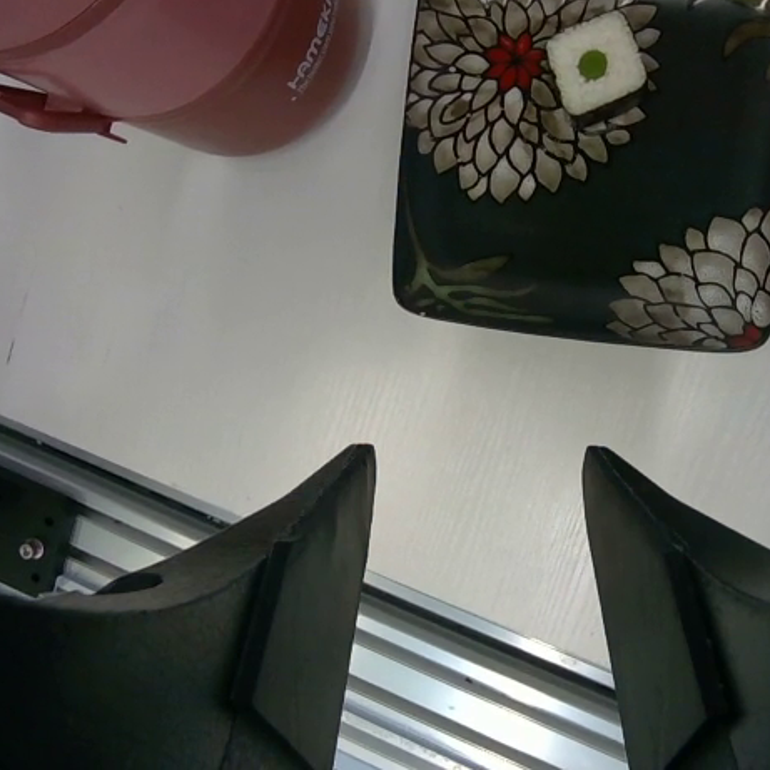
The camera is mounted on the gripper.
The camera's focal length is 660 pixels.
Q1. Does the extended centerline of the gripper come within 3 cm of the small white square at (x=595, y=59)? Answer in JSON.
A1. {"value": false}

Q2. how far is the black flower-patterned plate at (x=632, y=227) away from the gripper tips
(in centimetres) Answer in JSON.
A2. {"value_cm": 21.7}

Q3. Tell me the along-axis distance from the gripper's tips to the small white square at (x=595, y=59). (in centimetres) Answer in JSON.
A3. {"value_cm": 22.9}

